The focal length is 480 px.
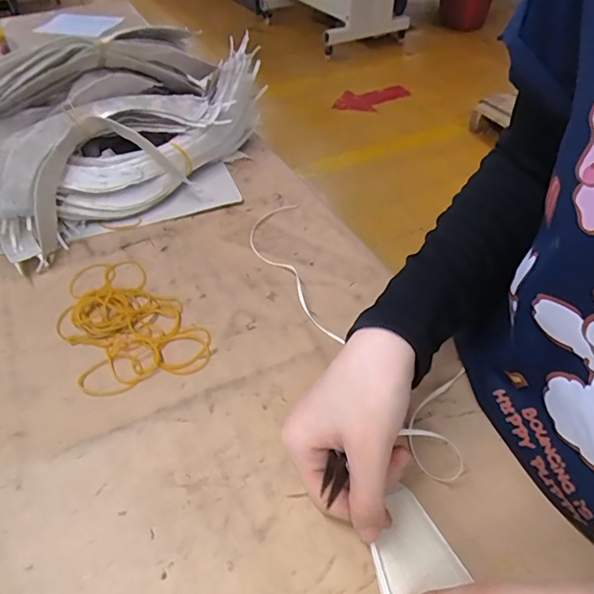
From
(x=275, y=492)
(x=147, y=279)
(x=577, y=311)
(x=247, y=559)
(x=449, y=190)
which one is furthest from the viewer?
(x=449, y=190)

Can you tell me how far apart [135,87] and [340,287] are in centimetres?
31.6

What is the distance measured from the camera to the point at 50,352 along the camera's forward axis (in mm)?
381

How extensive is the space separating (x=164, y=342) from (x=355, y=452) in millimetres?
193

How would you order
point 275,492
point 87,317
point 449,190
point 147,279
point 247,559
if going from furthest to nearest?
point 449,190, point 147,279, point 87,317, point 275,492, point 247,559

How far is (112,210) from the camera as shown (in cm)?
48.6

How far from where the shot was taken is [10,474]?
11.88 inches

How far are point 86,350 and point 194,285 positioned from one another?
10.7 cm

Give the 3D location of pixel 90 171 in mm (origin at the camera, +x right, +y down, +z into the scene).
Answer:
(-206, -124, 478)

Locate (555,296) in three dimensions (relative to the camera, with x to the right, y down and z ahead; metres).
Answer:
(0.134, 0.000, 0.252)

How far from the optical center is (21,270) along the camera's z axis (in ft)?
1.403

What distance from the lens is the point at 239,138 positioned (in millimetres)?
578

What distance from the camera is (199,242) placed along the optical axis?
476 mm

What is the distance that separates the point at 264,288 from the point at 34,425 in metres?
0.209

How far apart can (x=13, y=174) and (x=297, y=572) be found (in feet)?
1.314

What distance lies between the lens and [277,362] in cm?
36.9

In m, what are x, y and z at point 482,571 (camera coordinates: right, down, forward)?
(0.107, 0.159, 0.271)

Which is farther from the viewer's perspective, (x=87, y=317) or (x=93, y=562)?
(x=87, y=317)

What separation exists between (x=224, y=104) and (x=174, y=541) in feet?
1.436

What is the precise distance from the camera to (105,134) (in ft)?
1.646

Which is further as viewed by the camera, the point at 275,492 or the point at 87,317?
the point at 87,317

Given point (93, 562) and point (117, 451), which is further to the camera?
point (117, 451)

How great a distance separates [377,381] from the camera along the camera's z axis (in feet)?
0.870
